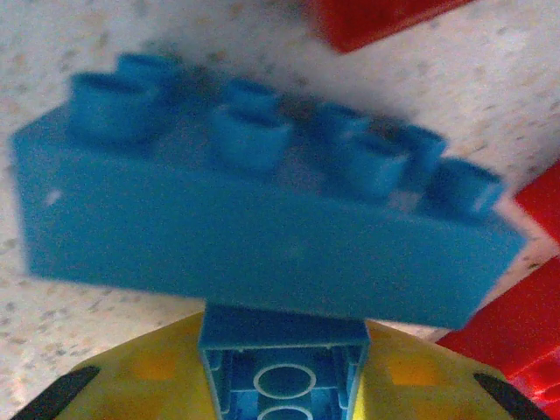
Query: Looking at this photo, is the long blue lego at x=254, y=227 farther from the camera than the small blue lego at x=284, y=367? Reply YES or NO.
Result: NO
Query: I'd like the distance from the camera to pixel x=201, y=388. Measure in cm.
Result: 6.0 cm
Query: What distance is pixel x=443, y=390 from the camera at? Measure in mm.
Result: 57 mm
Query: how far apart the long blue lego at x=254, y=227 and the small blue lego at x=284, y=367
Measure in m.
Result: 0.047 m
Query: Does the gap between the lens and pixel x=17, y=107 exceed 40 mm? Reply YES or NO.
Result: YES
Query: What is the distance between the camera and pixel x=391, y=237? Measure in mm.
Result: 43 mm
